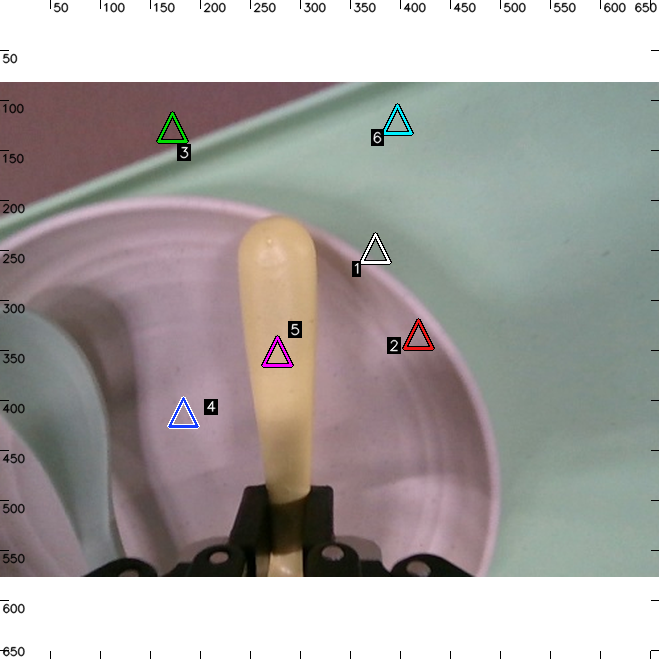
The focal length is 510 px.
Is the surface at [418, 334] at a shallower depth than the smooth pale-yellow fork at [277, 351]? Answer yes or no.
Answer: no
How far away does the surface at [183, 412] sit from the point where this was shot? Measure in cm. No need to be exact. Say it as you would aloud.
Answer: eighteen centimetres
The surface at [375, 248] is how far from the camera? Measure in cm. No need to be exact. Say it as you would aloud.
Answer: seventeen centimetres
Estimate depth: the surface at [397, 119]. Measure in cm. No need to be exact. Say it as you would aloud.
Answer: sixteen centimetres
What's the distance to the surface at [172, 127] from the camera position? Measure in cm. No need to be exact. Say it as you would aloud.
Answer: seventeen centimetres
